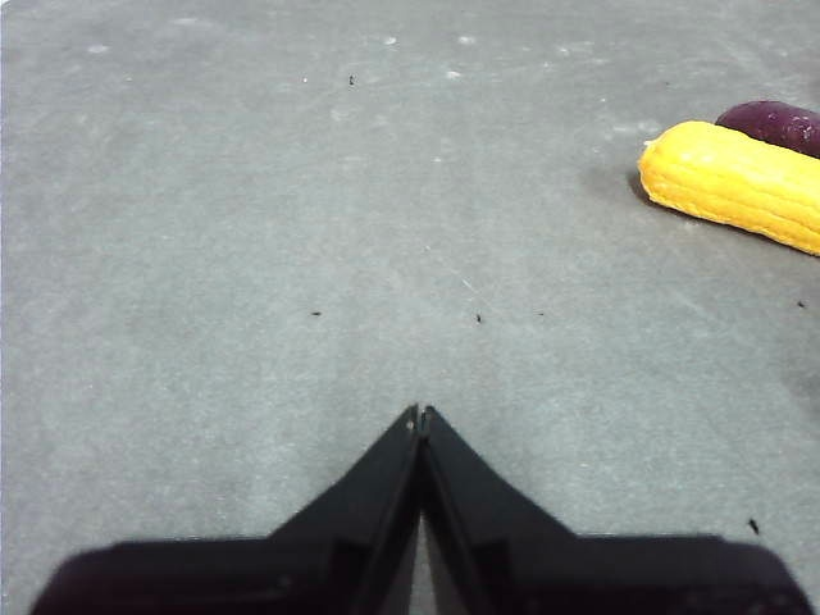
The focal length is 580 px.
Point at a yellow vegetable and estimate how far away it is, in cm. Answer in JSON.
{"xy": [730, 186], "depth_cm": 28.6}
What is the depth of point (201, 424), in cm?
21.4
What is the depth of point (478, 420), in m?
0.216
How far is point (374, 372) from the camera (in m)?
0.233
